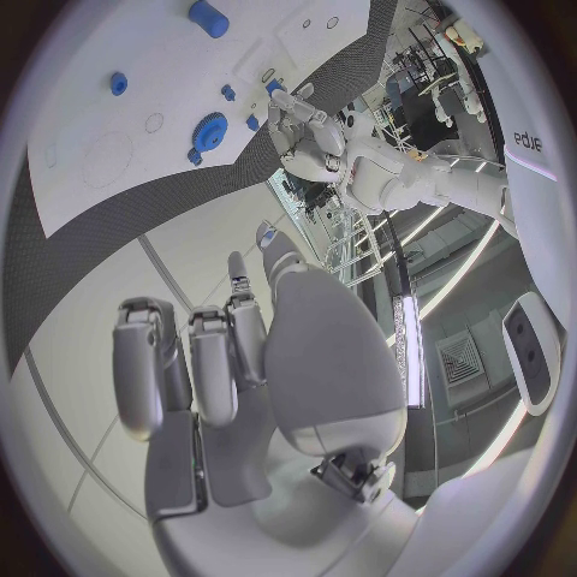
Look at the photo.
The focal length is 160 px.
As far as I can tell, the point at (213,159) is 0.288 m from the camera.
The point at (416,363) lies at roughly 0.460 m from the camera.
The distance between the lens and the point at (159,168) is 0.184 m.
